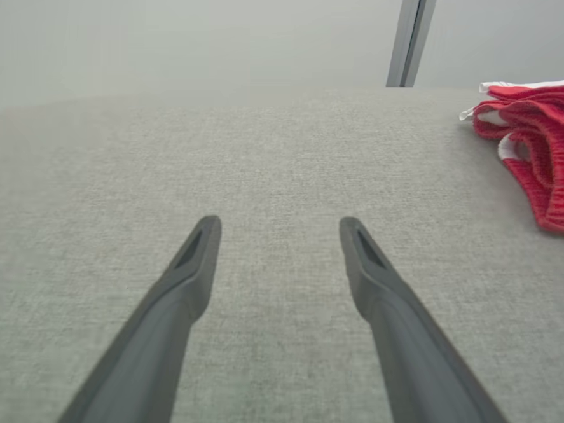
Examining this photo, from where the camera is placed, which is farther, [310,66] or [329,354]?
[310,66]

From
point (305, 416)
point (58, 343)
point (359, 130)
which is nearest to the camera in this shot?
point (305, 416)

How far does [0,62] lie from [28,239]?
2.300ft

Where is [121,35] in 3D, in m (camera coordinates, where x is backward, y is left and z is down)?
(-0.586, 0.309, -0.337)

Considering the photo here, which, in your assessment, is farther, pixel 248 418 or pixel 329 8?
pixel 329 8

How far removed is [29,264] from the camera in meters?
0.17

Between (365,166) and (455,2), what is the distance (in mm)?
540

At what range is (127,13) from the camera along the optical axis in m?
0.56

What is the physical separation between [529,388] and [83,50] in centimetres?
79.4

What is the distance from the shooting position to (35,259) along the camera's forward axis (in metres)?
0.17

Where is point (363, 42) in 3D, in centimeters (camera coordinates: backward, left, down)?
(-57.9, -15.5, -32.1)

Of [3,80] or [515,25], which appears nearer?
[515,25]

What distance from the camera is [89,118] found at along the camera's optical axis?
311 mm

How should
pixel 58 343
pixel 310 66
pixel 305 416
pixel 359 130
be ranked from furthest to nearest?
pixel 310 66
pixel 359 130
pixel 58 343
pixel 305 416

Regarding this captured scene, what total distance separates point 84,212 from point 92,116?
0.17 m

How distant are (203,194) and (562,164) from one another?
0.21 metres

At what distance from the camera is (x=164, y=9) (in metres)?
0.55

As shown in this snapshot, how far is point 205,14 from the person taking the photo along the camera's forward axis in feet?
1.83

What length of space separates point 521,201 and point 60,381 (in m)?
0.26

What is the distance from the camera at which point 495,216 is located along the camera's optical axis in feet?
0.58

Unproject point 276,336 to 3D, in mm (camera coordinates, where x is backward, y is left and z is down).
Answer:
(-135, 2, 54)

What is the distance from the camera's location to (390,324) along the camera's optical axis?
0.07 m

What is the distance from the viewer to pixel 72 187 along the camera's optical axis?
218 mm
